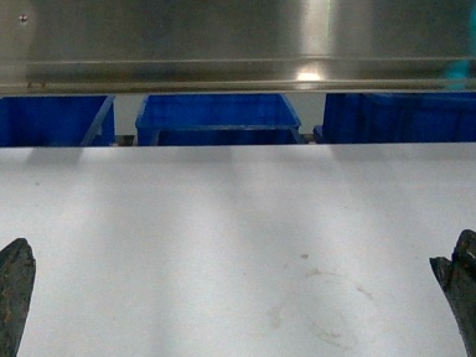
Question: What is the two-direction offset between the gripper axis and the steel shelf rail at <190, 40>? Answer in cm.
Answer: Move the gripper 1.7 centimetres left and 8.1 centimetres down.

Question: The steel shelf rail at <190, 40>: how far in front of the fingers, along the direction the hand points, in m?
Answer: 0.367 metres from the fingertips.

